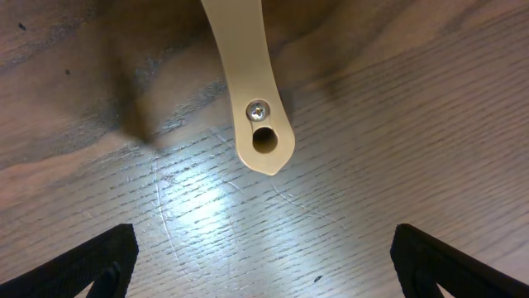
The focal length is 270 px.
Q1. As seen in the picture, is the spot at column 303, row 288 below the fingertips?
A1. Yes.

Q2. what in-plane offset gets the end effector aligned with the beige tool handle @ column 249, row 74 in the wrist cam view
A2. Approximately 0.2 in to the left and 2.1 in up.

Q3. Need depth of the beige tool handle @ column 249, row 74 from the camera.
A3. I'd say 4.0 in.

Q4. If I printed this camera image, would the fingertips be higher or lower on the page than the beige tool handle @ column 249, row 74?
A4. In the camera image, the fingertips appear lower than the beige tool handle @ column 249, row 74.

